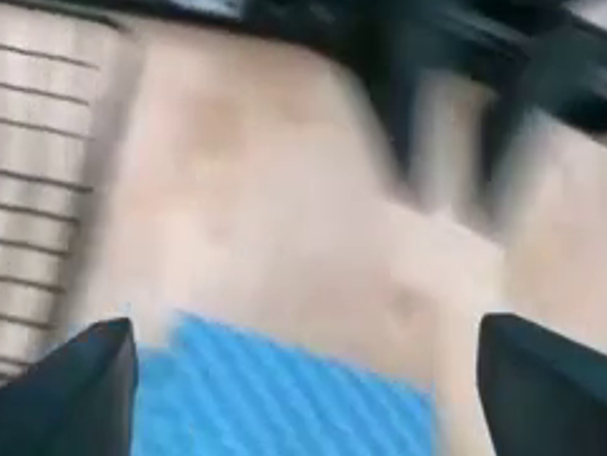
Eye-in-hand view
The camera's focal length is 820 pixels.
how far between the spot at pixel 416,346 and the spot at pixel 449,391
[A] 2.1 centimeters
[B] 8.9 centimeters
[C] 3.4 centimeters
[D] 5.5 centimeters
Answer: [C]
From where this photo was taken, how far away is the spot at pixel 51,117?
[A] 117.4 centimeters
[B] 246.6 centimeters
[C] 55.9 centimeters
Answer: [C]
From the camera, how far is the spot at pixel 416,346?
[A] 53.2 centimeters
[B] 34.8 centimeters
[C] 81.4 centimeters
Answer: [A]
Compute the depth of the spot at pixel 225,406 in camera coordinates.
[A] 43.5 centimeters
[B] 83.8 centimeters
[C] 161.5 centimeters
Answer: [A]
What's the range from the camera to the spot at pixel 16,290?
[A] 48.2 centimeters
[B] 78.9 centimeters
[C] 29.5 centimeters
Answer: [A]
